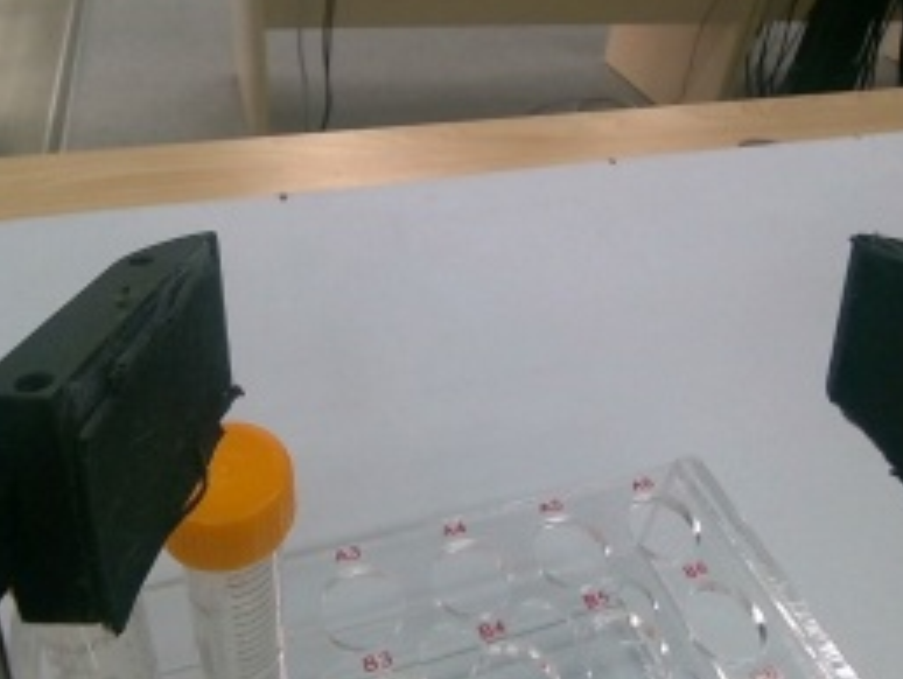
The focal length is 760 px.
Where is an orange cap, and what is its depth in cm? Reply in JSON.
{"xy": [232, 530], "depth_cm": 11.3}
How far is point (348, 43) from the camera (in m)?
2.359
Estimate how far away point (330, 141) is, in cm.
49.2
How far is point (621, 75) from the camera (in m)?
2.358
